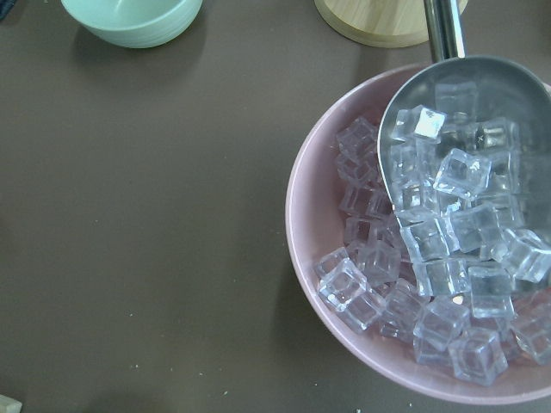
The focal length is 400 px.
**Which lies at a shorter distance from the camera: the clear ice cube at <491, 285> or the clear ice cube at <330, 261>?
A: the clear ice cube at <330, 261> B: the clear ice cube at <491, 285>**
B

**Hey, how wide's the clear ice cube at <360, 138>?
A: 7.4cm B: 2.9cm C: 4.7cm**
B

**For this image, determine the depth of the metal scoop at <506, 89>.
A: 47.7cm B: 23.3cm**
B

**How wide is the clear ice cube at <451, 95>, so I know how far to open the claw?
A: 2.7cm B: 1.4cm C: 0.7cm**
A

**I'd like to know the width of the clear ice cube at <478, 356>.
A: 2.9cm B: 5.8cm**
A

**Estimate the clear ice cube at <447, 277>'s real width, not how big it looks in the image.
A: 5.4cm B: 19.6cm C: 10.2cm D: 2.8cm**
D

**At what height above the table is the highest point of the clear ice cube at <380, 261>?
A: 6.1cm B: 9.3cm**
A

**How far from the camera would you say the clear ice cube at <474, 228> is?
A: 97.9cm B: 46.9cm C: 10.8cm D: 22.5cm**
D

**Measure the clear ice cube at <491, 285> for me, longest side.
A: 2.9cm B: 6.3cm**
A

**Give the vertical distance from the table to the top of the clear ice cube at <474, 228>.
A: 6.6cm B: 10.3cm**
B

